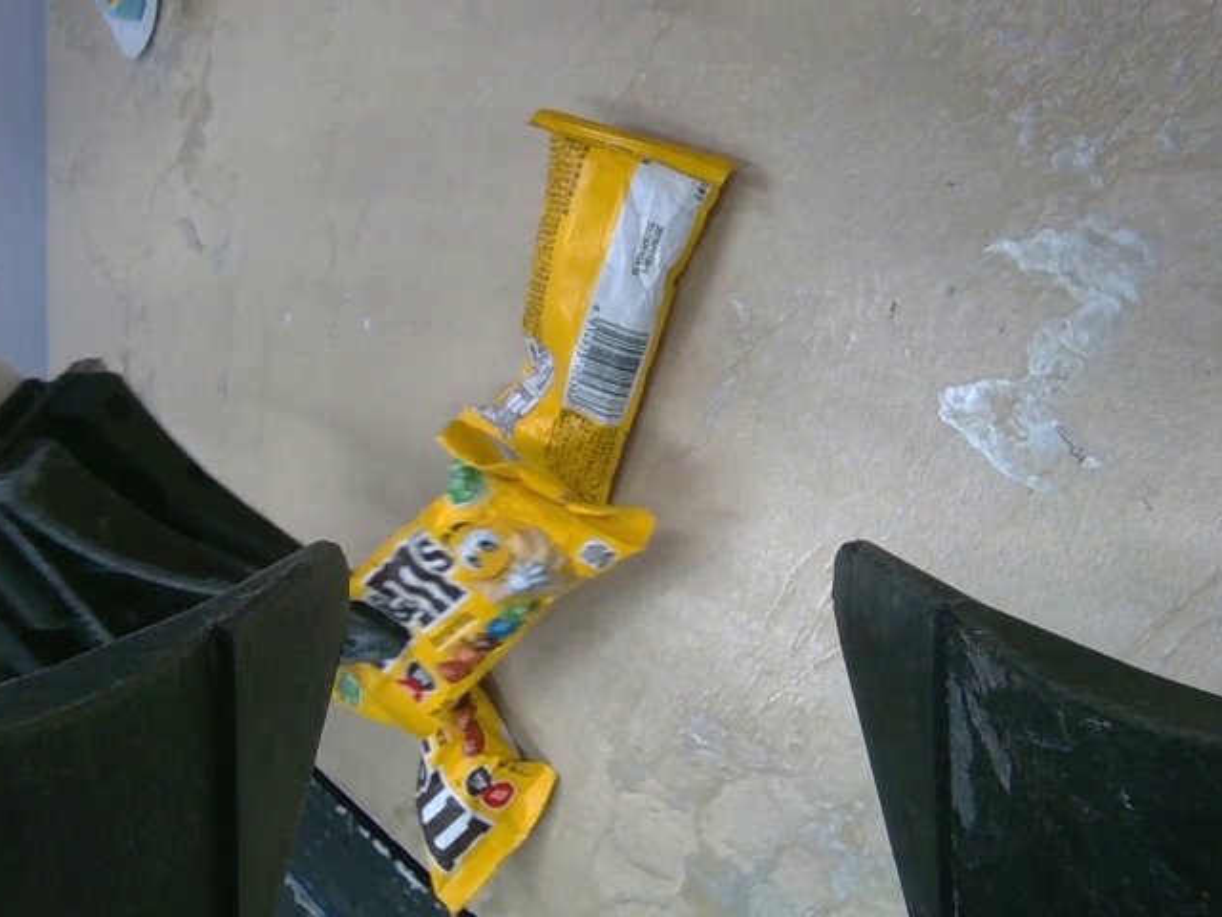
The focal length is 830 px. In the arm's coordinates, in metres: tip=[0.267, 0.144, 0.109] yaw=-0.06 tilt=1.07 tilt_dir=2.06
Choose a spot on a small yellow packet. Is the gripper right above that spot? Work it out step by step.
Small yellow packet: pixel (503, 545)
Going straight down, the gripper lands at: (849, 516)
Error right in the picture ≈ -0.076 m
Error up in the picture ≈ -0.010 m
Picture right, in the arm's axes = (cos(yaw), sin(yaw)) = (cos(-0.06), sin(-0.06)) = (0.998, -0.060)
Picture up, in the arm's axes = (-sin(yaw), cos(yaw)) = (0.060, 0.998)
Move = error right * picture right + error up * picture up = -0.076 * (0.998, -0.060) + (-0.010) * (0.060, 0.998) = (-0.076, -0.005) m
New position = tip + move = (0.267, 0.144) + (-0.076, -0.005) = (0.191, 0.139) m
Length of the move = sqrt((-0.076)^2 + (-0.005)^2) = 0.076 m
Lined up (within 0.02 m)? 0.076 >= 0.02, so no
